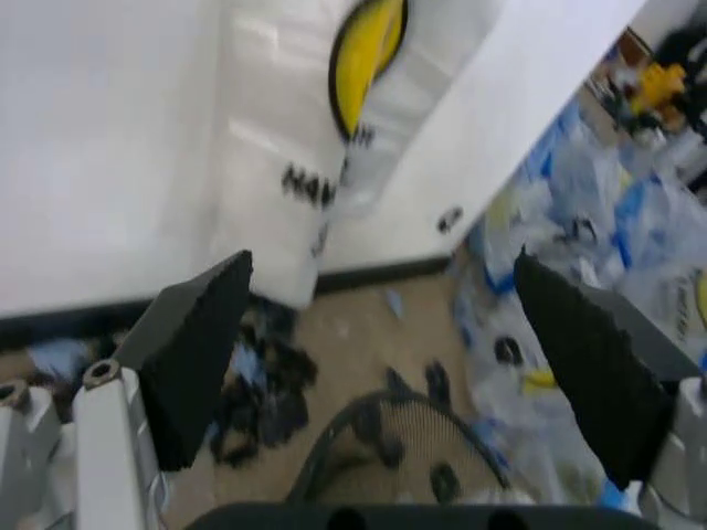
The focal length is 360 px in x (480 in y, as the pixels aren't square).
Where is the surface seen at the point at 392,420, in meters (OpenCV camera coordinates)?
(0.072, 0.202, 0.634)

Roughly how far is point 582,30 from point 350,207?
0.402 meters

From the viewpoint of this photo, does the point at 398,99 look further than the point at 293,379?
No

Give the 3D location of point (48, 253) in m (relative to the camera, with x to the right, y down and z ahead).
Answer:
(-0.306, -0.011, 0.356)

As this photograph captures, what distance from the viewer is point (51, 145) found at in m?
0.290

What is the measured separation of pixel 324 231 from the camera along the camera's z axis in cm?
33.0

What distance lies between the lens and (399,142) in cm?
46.6

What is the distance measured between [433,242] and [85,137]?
24.76 inches

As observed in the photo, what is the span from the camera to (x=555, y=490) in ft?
2.115

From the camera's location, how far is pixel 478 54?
1.503ft

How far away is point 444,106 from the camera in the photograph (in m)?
0.495

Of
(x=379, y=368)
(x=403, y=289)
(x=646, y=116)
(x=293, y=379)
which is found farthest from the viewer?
(x=646, y=116)

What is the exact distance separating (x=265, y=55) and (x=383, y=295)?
53.8 cm

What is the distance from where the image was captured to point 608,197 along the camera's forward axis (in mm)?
909

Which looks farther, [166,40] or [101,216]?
[101,216]

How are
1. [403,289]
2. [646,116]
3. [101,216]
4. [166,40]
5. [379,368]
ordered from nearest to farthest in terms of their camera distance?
[166,40] → [101,216] → [379,368] → [403,289] → [646,116]

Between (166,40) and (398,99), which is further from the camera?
(398,99)

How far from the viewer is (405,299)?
0.800 meters

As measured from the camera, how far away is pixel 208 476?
1.473 ft

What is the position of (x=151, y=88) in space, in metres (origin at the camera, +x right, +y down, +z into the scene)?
(-0.168, -0.113, 0.298)

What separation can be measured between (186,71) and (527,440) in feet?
2.392

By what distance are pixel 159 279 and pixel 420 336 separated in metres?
0.514

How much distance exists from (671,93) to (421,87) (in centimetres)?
383.8
